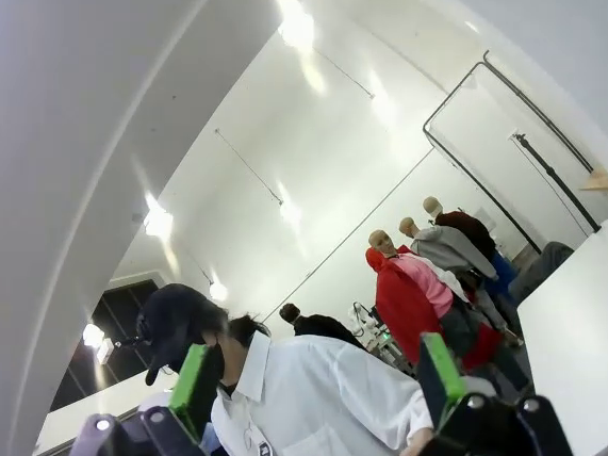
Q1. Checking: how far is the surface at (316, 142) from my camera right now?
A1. approx. 544.0 cm

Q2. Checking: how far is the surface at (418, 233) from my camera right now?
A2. approx. 311.1 cm

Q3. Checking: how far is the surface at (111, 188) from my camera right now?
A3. approx. 173.6 cm

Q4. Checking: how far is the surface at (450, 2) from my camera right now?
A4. approx. 122.8 cm

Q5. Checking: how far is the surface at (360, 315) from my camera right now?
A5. approx. 478.3 cm

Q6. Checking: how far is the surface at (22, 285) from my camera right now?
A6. approx. 173.3 cm

